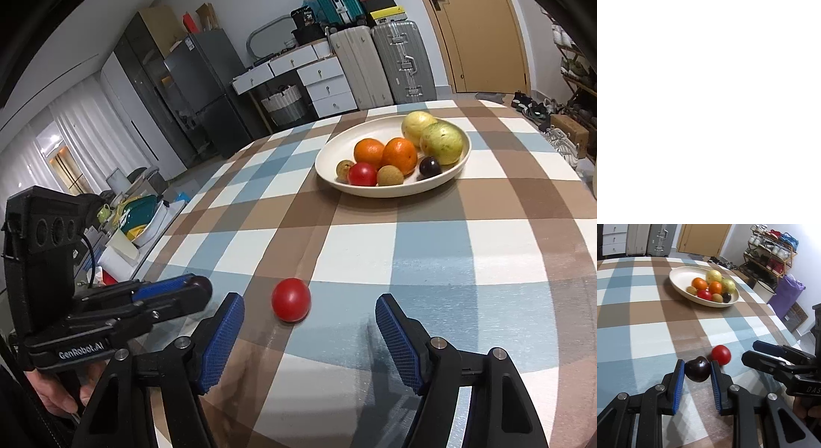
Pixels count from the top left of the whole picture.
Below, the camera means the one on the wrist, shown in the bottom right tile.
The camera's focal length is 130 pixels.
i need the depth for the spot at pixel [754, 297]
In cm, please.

roughly 43.7 centimetres

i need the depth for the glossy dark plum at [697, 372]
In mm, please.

roughly 119 millimetres

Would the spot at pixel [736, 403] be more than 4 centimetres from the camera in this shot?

yep

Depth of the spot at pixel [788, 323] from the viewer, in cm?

roughly 131.4 centimetres

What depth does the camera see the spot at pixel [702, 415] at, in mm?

roughly 139 millimetres

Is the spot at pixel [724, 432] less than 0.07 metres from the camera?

nope

